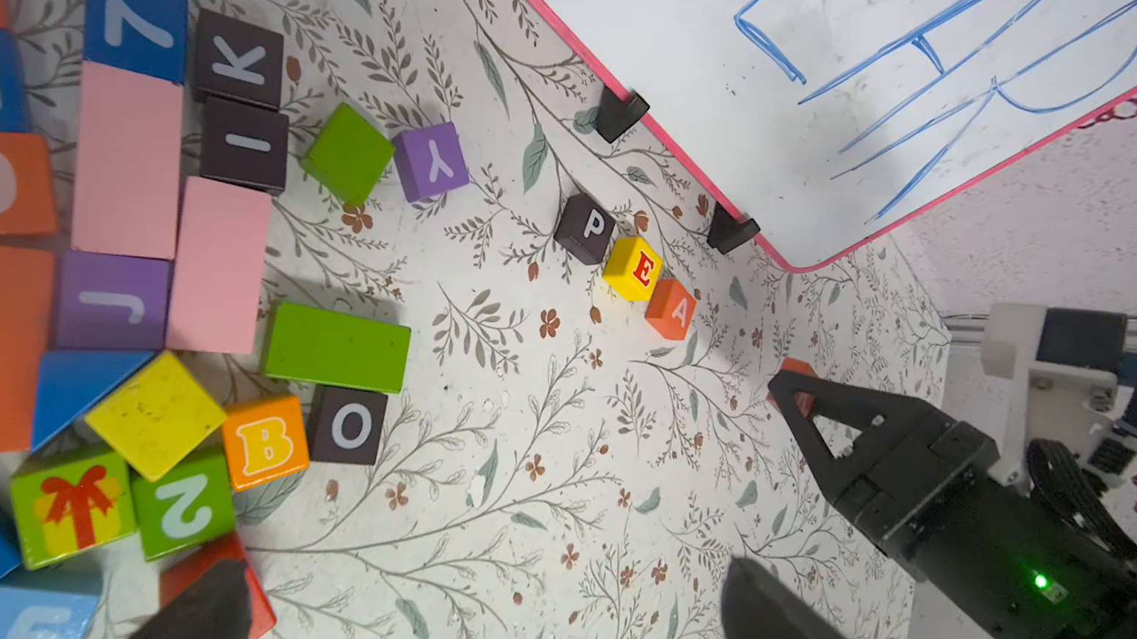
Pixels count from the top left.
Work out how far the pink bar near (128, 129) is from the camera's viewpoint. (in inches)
About 6.8 in from the camera.

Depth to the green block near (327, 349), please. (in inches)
Close to 8.4 in.

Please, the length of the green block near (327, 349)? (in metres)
About 0.059 m, I think.

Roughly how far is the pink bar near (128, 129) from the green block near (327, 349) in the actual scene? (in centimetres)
Roughly 10.1 cm in a straight line.

